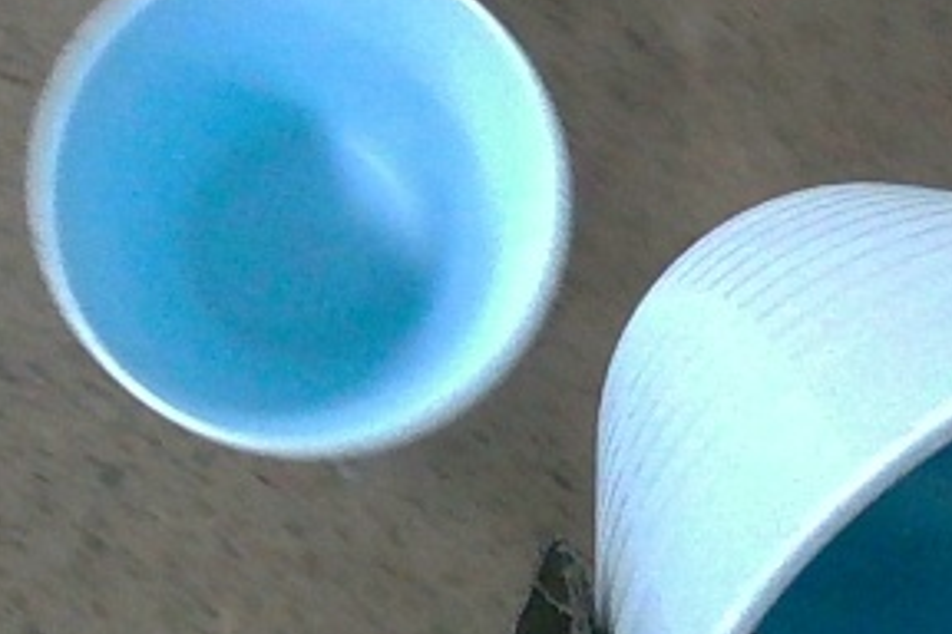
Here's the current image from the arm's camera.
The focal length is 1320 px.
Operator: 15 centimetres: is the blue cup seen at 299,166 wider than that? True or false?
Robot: false
